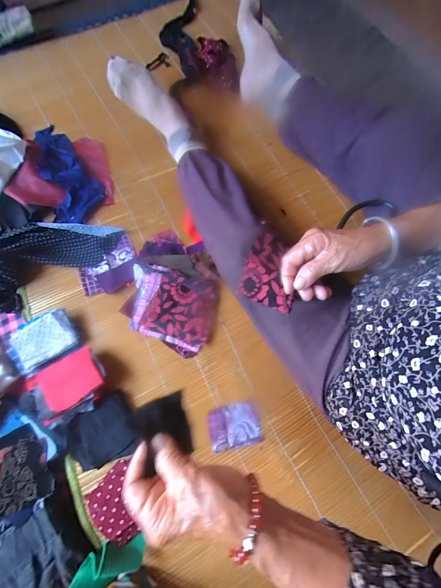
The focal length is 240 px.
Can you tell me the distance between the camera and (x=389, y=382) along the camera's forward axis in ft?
0.79

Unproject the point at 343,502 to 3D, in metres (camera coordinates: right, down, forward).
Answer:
(0.184, 0.312, 0.362)

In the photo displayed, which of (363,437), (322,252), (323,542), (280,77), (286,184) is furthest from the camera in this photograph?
(280,77)

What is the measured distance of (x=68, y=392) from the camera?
1.122ft

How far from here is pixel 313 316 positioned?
1.063ft

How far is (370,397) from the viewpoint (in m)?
0.29

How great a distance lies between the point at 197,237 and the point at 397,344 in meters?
0.35

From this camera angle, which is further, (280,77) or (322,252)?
(280,77)

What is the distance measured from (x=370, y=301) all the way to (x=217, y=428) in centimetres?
28.3

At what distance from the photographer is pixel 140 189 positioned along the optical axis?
19.02 inches

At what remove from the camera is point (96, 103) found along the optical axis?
0.52 metres

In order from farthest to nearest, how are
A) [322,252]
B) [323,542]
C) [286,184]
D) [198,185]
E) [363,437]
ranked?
[286,184] → [198,185] → [363,437] → [322,252] → [323,542]

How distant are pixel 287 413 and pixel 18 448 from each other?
39.4 centimetres

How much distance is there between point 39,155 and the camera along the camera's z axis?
0.46 m

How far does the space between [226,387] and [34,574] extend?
1.088 feet

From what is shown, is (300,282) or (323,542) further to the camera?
(300,282)

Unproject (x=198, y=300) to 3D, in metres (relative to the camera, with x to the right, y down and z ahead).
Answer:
(-0.037, 0.011, 0.413)

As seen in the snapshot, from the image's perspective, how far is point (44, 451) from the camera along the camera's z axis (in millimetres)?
330

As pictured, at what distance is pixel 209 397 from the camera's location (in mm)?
383

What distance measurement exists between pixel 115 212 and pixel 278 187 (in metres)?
0.33

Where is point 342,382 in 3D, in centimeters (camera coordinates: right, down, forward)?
(16.0, 11.6, 31.9)

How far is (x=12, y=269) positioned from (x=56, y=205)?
5.65 inches

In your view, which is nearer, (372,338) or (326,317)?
(372,338)
